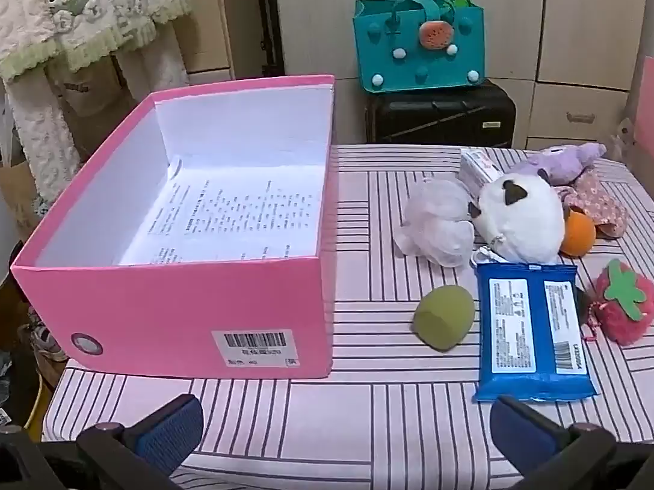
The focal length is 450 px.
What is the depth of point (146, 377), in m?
0.312
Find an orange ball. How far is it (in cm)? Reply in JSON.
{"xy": [579, 225], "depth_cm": 35.9}
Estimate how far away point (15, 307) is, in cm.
127.4
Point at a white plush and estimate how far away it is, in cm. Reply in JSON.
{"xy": [522, 228], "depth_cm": 33.7}
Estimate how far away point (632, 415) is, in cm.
26.4
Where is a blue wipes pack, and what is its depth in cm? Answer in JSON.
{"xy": [532, 344], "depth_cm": 29.2}
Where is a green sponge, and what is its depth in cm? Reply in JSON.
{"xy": [442, 320], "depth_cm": 29.8}
